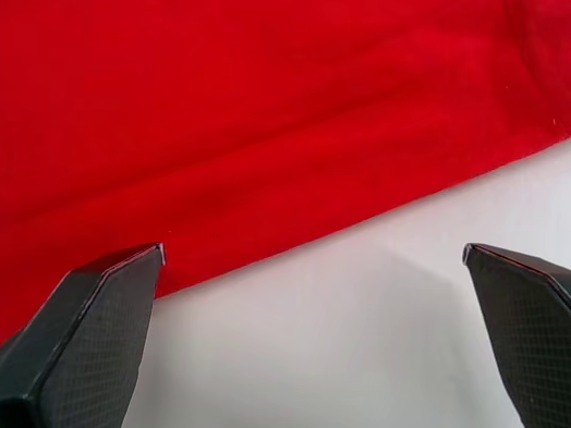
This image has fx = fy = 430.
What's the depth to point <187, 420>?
0.103m.
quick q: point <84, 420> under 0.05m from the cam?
No.
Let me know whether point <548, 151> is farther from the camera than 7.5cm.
Yes.
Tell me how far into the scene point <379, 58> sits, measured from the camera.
0.133m.
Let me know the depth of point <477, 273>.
0.095m.
